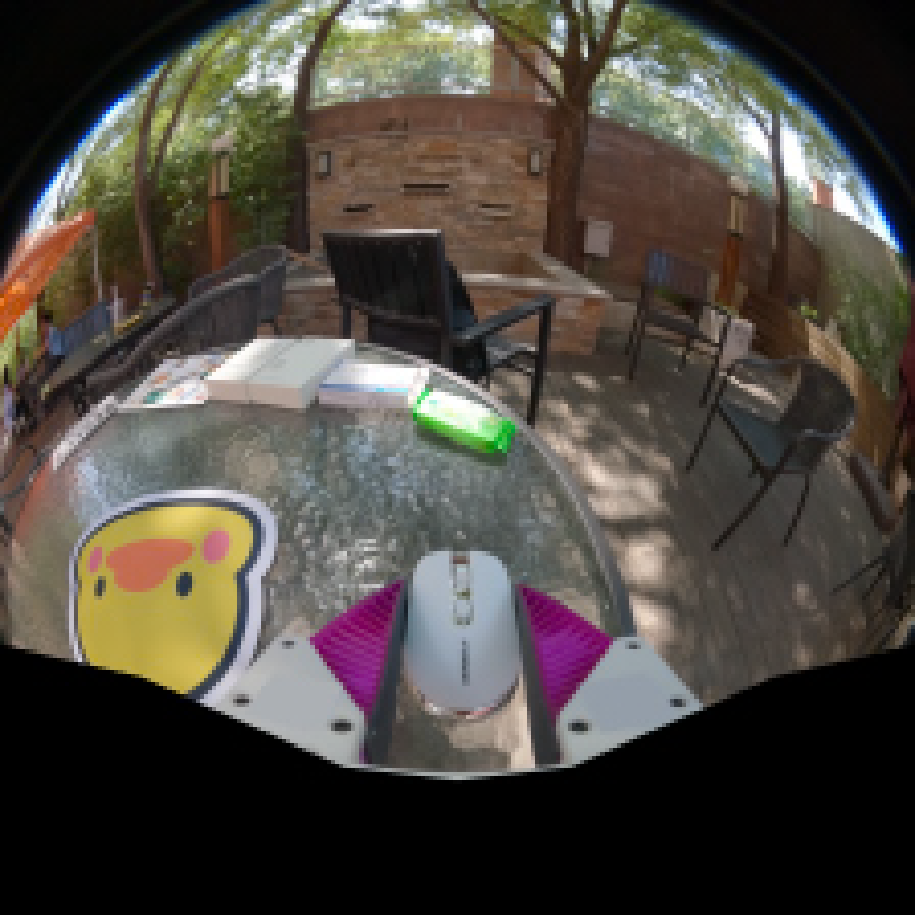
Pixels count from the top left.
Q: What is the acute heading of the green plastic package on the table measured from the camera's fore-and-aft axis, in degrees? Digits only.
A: 64
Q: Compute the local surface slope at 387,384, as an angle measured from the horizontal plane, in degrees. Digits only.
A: 2
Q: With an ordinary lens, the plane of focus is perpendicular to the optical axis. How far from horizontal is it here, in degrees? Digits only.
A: 49
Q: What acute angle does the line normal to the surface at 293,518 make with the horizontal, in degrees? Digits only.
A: 90
